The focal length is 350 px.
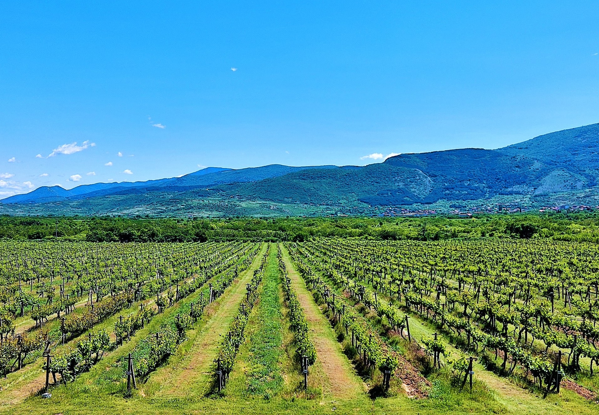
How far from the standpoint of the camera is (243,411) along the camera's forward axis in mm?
11894

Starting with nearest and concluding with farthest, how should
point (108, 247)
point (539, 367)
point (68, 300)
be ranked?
1. point (539, 367)
2. point (68, 300)
3. point (108, 247)

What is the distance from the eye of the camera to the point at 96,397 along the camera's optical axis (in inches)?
495

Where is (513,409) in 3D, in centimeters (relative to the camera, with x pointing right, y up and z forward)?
(718, -680, 1201)

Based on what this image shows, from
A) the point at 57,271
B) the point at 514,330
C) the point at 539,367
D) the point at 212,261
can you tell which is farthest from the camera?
the point at 212,261

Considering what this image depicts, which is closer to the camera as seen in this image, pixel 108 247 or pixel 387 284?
pixel 387 284

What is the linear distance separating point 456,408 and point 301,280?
26309 mm

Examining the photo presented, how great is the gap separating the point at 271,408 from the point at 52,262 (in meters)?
47.7

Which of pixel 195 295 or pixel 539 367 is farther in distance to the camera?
pixel 195 295

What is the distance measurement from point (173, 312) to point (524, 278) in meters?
31.4

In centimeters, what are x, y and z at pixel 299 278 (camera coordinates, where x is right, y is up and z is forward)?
(-5, -786, 3882)

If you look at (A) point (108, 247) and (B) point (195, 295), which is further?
(A) point (108, 247)

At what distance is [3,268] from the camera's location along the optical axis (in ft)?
132

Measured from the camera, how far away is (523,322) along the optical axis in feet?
62.4

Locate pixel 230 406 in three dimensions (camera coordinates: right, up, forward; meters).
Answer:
(-2.38, -6.86, 12.19)

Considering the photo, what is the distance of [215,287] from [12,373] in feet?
53.0

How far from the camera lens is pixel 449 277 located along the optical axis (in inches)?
1549

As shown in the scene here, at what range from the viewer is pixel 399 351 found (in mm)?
17010

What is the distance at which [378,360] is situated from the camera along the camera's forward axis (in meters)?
13.7

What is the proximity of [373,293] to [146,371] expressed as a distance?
20.6m

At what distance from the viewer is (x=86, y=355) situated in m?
14.8

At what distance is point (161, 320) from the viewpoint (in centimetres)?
2226

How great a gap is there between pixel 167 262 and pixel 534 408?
45.7 metres
